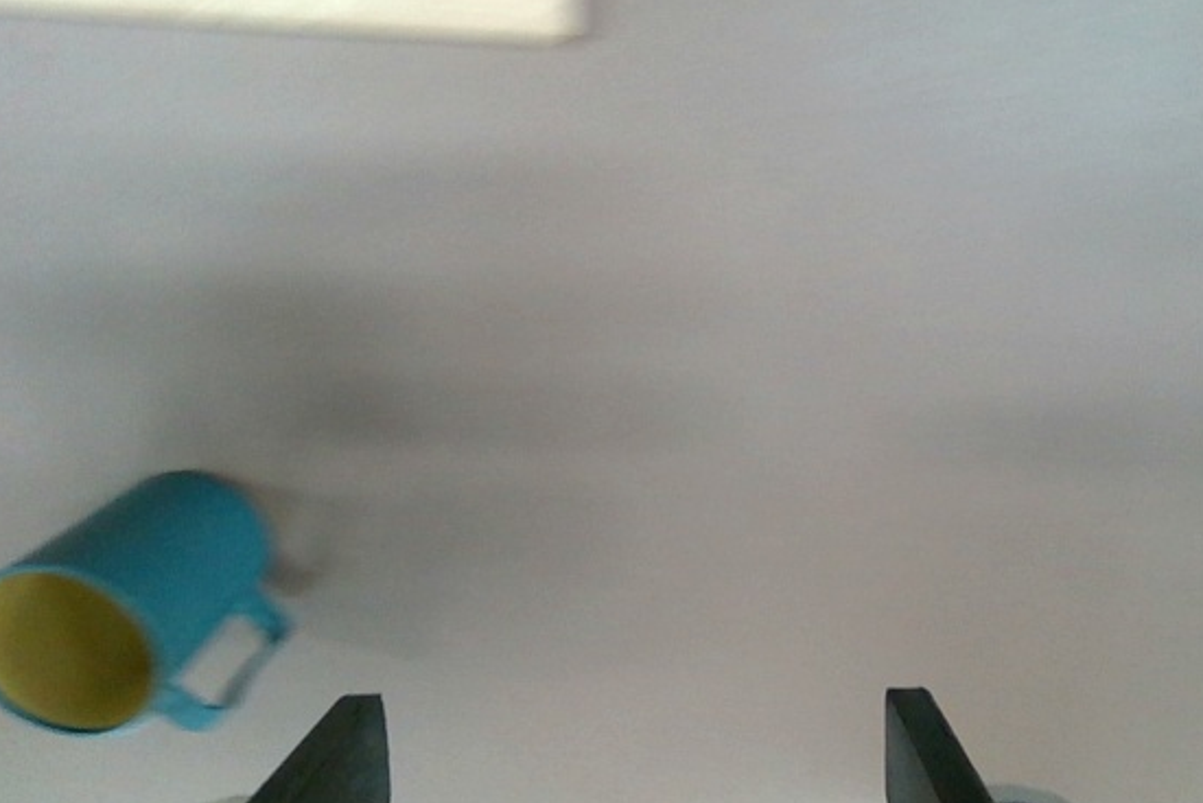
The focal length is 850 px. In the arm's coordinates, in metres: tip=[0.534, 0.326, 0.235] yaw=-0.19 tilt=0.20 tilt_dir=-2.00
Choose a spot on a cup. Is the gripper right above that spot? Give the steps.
Cup: at (99, 618)
Going straight down, the gripper lands at: (689, 368)
Error right in the picture ≈ -0.264 m
Error up in the picture ≈ -0.099 m
Picture right, in the arm's axes = (cos(yaw), sin(yaw)) = (cos(-0.19), sin(-0.19)) = (0.982, -0.189)
Picture up, in the arm's axes = (-sin(yaw), cos(yaw)) = (0.189, 0.982)
Move = error right × picture right + error up × picture up = -0.264 × (0.982, -0.189) + (-0.099) × (0.189, 0.982) = (-0.278, -0.047) m
Target = tip + move = (0.534, 0.326) + (-0.278, -0.047) = (0.256, 0.279) m
Length of the move = √((-0.278)² + (-0.047)²) = 0.282 m
Lined up (within 0.02 m)? 0.282 ≥ 0.02, so no
